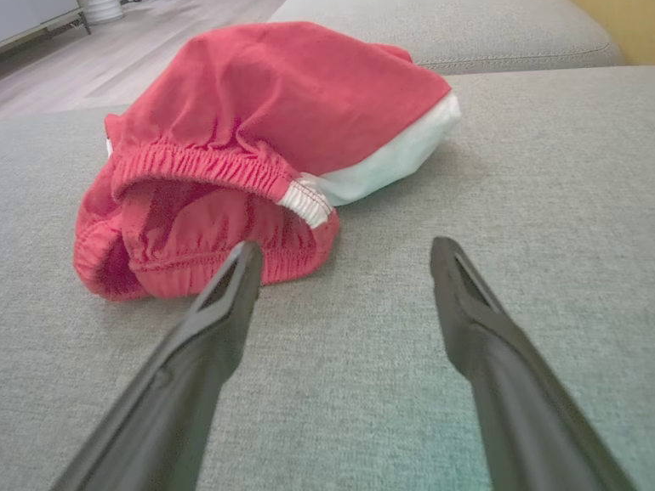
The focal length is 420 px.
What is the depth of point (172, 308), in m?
0.18
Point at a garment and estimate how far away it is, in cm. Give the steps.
Position in the image: (276, 103)
Edges: (108, 297), (361, 42)
Apparent span = sqrt((361 - 108)^2 + (297 - 42)^2) = 359 px
True span: about 16.1 cm
Depth = focal length * true span / apparent span = 420 * 16.1 / 359 = 18.8 cm
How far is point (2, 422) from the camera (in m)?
0.15
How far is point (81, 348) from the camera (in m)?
0.17
